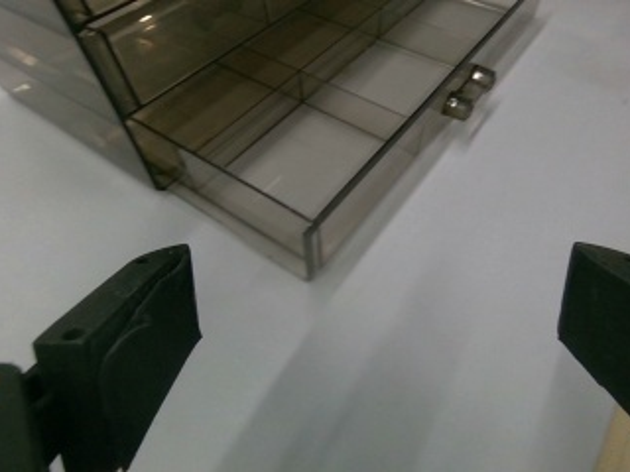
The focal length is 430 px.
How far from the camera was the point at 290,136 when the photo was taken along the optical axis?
0.199 metres

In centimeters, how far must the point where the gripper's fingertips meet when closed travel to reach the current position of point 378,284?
4.1

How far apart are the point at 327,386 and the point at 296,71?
14.9 cm

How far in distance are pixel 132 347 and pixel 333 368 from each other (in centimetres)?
8.1

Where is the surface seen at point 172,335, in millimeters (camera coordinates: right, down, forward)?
(-26, 18, 78)

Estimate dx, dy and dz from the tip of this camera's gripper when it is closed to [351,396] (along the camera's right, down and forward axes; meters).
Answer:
(-0.004, 0.042, 0.017)

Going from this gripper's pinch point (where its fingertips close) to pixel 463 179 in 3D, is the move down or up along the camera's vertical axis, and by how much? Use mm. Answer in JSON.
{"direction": "up", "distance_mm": 30}

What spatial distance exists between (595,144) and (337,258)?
132 millimetres

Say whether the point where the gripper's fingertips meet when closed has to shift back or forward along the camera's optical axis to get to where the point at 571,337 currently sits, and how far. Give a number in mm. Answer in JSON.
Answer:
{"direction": "back", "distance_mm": 33}

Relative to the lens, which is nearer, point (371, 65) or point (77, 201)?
point (77, 201)

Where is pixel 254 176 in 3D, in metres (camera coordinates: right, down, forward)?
(-0.026, -0.026, 0.185)

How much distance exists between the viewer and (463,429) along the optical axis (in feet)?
0.397

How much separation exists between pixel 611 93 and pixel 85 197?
10.04 inches

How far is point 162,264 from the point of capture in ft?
0.254

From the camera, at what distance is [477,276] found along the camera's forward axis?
0.151 metres

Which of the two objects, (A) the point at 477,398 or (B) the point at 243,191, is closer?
(A) the point at 477,398

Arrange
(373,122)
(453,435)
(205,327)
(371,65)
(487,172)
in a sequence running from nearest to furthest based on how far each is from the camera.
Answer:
(453,435)
(205,327)
(487,172)
(373,122)
(371,65)

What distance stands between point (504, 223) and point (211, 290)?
0.114 m

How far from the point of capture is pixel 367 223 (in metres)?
0.167

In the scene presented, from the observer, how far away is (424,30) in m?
0.251

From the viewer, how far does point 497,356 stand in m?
0.133

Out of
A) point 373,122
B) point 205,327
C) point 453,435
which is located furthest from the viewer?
point 373,122

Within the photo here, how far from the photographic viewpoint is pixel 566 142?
7.46 inches

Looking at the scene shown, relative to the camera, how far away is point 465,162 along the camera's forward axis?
0.185 m

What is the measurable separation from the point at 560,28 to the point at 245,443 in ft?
0.913

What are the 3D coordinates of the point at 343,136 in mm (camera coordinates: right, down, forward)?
(13, -46, 198)

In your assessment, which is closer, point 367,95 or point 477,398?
point 477,398
